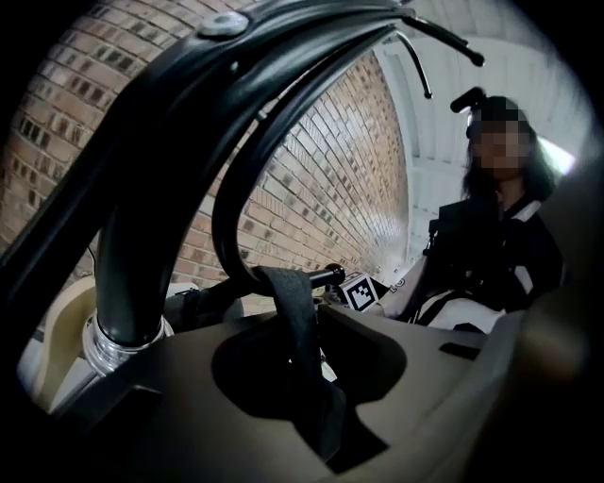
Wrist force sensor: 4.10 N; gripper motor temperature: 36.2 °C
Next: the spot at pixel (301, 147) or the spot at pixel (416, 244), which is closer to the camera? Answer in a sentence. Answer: Checking the spot at pixel (301, 147) against the spot at pixel (416, 244), the one with less depth is the spot at pixel (301, 147).
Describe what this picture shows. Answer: A wide-angle view looks up past a black rack with curved hooks and a hanging dark strap, with a brick wall behind it and a person with long dark hair on the right.
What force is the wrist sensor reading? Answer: The wrist force sensor reads 4.10 N.
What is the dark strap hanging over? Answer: A curved black hook
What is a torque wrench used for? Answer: A torque wrench is used to tighten a bolt or nut to a set torque.
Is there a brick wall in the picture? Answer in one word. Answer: Yes
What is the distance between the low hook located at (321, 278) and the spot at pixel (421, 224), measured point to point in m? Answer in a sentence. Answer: From the low hook located at (321, 278) to the spot at pixel (421, 224) it is 3.073 m.
